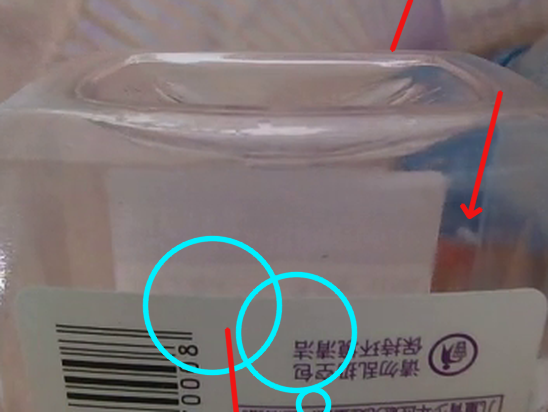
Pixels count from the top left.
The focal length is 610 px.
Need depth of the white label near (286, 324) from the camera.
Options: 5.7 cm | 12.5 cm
5.7 cm
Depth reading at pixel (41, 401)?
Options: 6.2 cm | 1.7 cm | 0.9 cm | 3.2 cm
6.2 cm
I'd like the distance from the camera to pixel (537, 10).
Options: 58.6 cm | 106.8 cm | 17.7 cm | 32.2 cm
17.7 cm
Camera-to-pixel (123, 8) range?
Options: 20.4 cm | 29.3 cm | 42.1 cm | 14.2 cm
14.2 cm
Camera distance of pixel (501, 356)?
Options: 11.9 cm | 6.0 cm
6.0 cm
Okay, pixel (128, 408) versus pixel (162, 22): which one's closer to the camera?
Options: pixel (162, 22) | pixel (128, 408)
pixel (128, 408)
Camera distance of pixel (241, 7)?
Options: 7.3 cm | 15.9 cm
15.9 cm
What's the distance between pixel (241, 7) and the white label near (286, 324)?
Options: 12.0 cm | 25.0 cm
12.0 cm
